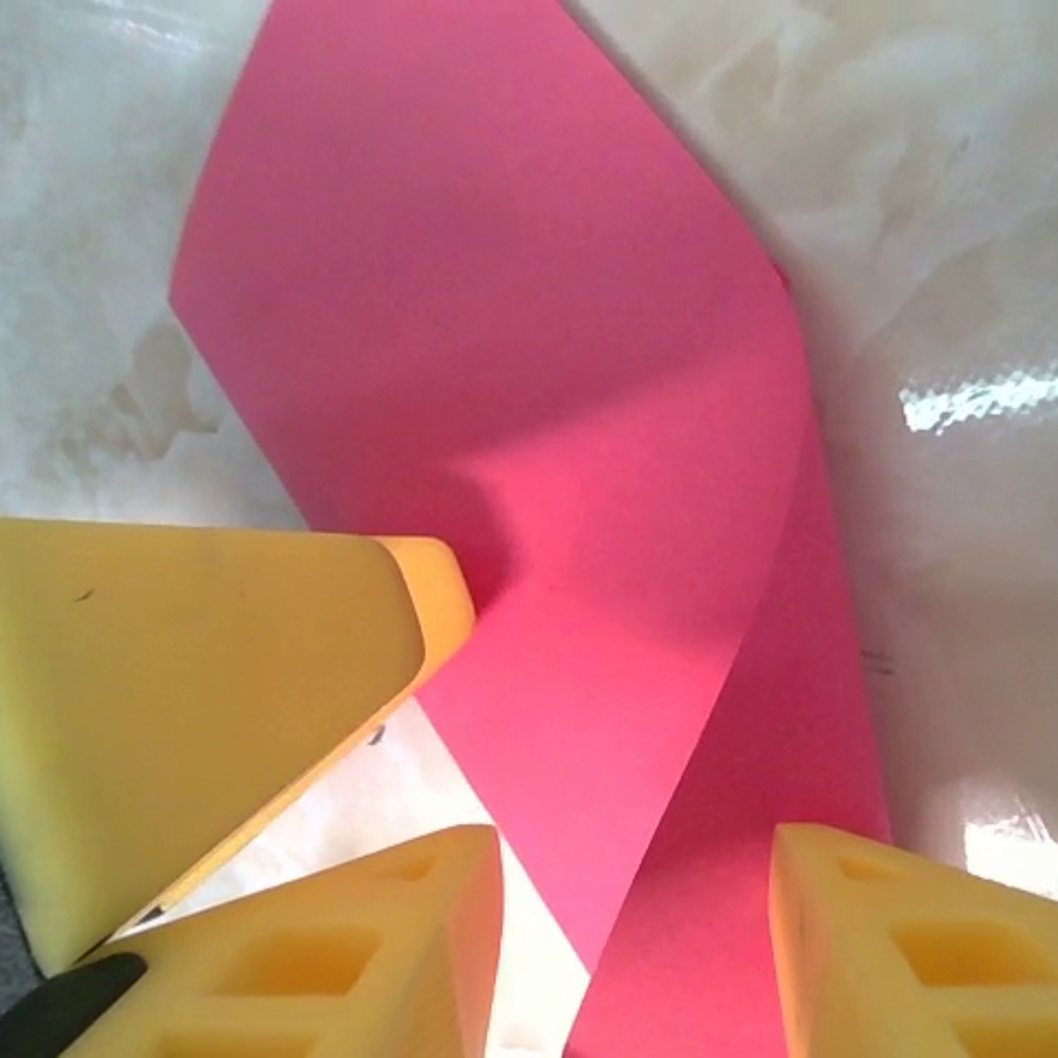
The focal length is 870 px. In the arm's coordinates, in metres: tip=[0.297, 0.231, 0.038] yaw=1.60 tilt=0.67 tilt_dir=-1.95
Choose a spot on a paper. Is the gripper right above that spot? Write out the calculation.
Paper: pixel (503, 331)
Where the gripper would land: (739, 785)
Offset right in the picture ≈ -0.041 m
Offset up in the picture ≈ 0.057 m
Picture right, in the arm's axes = (cos(yaw), sin(yaw)) = (cos(1.60), sin(1.60)) = (-0.029, 1.000)
Picture up, in the arm's axes = (-sin(yaw), cos(yaw)) = (-1.000, -0.029)
Move = offset right * picture right + offset up * picture up = -0.041 * (-0.029, 1.000) + 0.057 * (-1.000, -0.029) = (-0.056, -0.043) m
Goal = tip + move = (0.297, 0.231) + (-0.056, -0.043) = (0.241, 0.188) m
Length of the move = sqrt((-0.056)^2 + (-0.043)^2) = 0.071 m
Lined up (within 0.02 m)? 0.071 >= 0.02, so no
